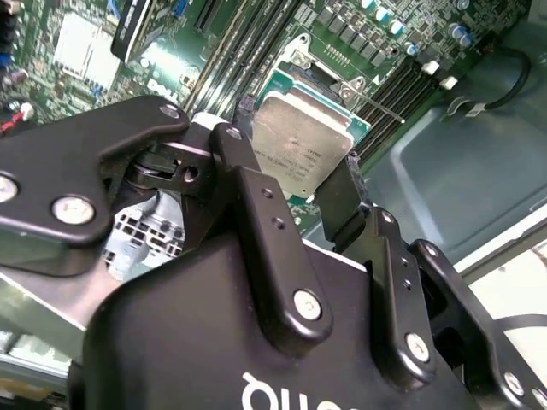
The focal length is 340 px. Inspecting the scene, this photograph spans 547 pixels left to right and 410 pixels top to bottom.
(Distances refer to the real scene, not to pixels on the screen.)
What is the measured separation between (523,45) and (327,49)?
0.13 metres

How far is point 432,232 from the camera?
22.1 cm

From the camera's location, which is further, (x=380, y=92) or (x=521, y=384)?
(x=380, y=92)

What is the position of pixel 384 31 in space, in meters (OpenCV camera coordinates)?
(0.082, -0.126, 0.246)

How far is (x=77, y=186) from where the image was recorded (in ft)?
0.21

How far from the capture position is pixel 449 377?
0.270 ft

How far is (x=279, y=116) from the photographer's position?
13.6 cm

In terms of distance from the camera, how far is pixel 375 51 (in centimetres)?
25.3

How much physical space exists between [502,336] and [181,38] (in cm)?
26.3

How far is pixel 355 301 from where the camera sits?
8.6cm

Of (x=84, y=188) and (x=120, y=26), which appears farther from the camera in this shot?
(x=120, y=26)

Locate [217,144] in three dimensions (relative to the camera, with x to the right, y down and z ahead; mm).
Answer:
(-17, -18, 106)

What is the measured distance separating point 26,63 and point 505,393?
0.35 meters

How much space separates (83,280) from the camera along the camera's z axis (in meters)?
0.06

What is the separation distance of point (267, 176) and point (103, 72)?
23.3 cm

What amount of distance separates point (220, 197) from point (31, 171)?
46mm

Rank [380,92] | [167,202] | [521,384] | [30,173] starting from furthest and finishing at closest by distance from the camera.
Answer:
1. [167,202]
2. [380,92]
3. [521,384]
4. [30,173]

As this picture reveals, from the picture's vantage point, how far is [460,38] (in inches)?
9.58

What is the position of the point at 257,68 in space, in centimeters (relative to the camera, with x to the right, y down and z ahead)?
(-1.1, -10.5, 26.3)

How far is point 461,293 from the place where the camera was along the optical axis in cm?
11.0

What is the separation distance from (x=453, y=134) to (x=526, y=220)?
0.356 ft

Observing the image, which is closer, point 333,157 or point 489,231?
point 333,157

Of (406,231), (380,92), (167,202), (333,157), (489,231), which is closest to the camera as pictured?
(333,157)
